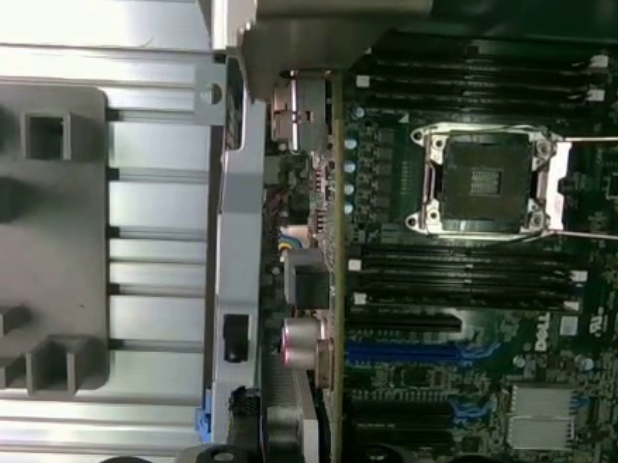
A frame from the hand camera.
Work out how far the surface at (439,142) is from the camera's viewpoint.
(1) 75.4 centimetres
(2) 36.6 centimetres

2

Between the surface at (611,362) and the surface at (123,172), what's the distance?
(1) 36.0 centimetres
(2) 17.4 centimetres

1

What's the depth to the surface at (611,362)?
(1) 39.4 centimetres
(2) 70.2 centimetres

1

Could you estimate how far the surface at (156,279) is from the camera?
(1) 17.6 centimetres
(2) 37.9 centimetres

2

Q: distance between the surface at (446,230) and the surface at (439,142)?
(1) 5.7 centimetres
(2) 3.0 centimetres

1

